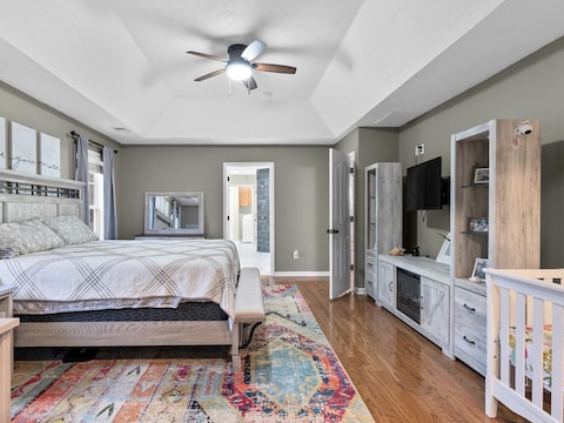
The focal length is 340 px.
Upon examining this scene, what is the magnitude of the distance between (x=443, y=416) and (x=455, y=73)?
100 inches

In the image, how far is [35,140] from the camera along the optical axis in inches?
134

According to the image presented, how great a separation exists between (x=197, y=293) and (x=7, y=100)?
2665mm

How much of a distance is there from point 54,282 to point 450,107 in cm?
391

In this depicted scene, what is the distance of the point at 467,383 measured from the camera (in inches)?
92.6

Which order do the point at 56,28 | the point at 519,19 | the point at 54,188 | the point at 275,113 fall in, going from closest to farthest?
the point at 519,19 < the point at 56,28 < the point at 54,188 < the point at 275,113

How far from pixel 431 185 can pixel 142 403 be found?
3200 mm

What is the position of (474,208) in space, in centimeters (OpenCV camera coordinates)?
(151, -2, 280)

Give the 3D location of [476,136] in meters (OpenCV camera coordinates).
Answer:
(1.40, -0.54, 2.57)

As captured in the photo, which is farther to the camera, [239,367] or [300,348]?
[300,348]

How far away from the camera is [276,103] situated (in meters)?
5.16

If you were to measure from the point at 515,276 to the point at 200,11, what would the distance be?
291 centimetres

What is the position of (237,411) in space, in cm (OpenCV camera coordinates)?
(-26, 115, 190)

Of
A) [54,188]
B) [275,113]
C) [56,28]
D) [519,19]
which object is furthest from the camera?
[275,113]

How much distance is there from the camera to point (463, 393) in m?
2.23

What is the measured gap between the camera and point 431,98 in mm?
3551

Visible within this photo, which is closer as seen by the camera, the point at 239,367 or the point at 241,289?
the point at 239,367

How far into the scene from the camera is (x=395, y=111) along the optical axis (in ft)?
13.0

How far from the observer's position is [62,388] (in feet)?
6.83

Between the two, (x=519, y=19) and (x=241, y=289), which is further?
(x=241, y=289)

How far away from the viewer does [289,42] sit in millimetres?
3401

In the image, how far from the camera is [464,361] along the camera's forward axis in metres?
2.59

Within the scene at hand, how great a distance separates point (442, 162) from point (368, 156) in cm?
118
